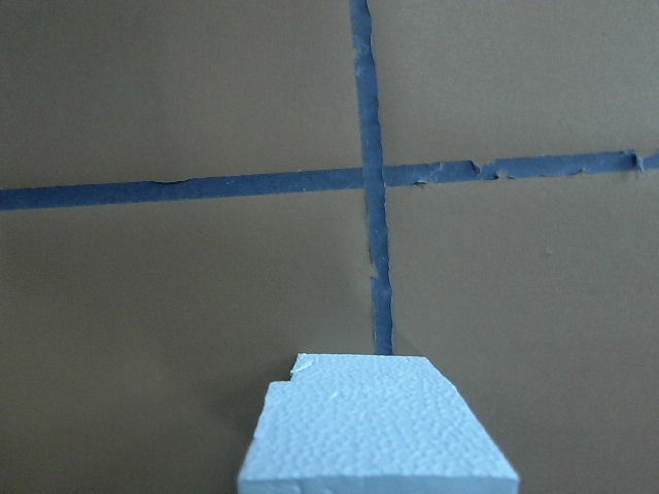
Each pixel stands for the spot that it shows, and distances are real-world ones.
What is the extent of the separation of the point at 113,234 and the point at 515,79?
20.4 cm

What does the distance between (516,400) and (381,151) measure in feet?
0.441

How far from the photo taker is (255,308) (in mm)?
225

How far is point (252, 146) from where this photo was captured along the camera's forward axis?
0.742 feet

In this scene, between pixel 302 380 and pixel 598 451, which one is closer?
pixel 302 380

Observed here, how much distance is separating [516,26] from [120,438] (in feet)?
0.888

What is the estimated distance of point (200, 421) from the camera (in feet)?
0.734

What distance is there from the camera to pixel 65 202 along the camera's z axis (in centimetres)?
22.4

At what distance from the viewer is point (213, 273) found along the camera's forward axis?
225 mm

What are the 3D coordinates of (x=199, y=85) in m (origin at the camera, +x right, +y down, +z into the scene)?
(-0.062, -0.077, 0.226)

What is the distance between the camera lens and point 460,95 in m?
0.228

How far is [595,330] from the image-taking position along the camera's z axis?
228 millimetres

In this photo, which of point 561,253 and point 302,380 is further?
point 561,253

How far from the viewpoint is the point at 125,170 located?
0.225 metres

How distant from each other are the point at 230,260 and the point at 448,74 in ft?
0.447

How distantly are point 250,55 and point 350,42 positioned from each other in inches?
1.88

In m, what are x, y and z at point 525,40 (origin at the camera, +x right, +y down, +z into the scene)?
(0.094, -0.101, 0.230)

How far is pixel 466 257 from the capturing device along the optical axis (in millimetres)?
227

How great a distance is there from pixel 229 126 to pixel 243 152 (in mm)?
14

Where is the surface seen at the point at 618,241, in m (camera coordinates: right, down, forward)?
(0.138, -0.004, 0.229)
